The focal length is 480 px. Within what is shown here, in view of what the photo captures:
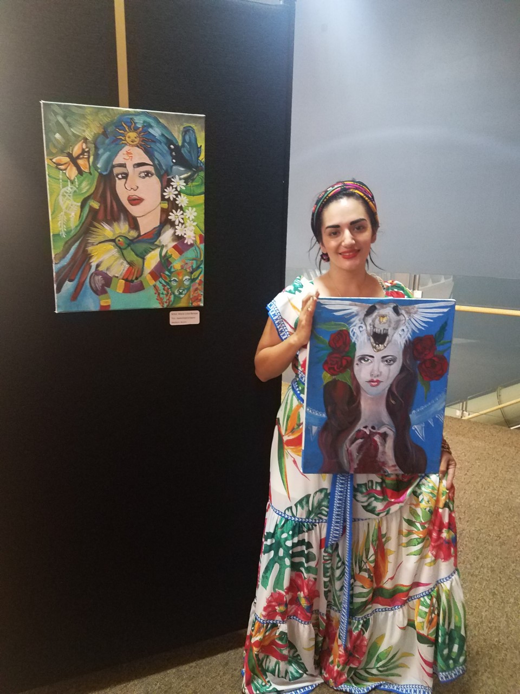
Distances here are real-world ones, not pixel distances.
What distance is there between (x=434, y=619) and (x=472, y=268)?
2846 millimetres

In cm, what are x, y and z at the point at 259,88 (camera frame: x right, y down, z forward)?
(0, -71, 132)

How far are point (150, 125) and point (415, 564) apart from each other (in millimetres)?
1410

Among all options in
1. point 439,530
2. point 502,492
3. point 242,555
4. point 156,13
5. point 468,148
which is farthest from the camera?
point 468,148

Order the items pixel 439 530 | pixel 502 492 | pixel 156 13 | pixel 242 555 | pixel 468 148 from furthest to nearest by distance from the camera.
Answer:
1. pixel 468 148
2. pixel 502 492
3. pixel 242 555
4. pixel 439 530
5. pixel 156 13

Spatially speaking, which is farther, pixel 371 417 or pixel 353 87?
pixel 353 87

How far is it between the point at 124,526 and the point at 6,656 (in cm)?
51

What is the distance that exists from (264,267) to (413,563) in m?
0.98

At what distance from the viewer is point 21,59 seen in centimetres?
108

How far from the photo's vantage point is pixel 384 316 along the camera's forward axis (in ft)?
3.89

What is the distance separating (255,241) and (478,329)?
294cm

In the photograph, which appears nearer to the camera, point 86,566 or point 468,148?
point 86,566

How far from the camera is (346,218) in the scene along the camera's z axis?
123 cm

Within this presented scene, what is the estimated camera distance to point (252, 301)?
1462 mm

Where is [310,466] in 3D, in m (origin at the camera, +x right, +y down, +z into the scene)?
(0.13, 0.31, 1.27)

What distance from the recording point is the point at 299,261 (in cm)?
423

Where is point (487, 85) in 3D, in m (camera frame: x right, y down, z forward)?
(1.59, -1.83, 3.39)

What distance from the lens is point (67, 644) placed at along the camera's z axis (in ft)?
4.92

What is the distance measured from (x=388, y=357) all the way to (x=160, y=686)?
1326mm

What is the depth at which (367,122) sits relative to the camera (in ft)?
12.4

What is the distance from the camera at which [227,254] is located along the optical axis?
4.57ft

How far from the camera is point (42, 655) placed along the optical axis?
1.48 m

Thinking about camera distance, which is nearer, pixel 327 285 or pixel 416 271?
pixel 327 285
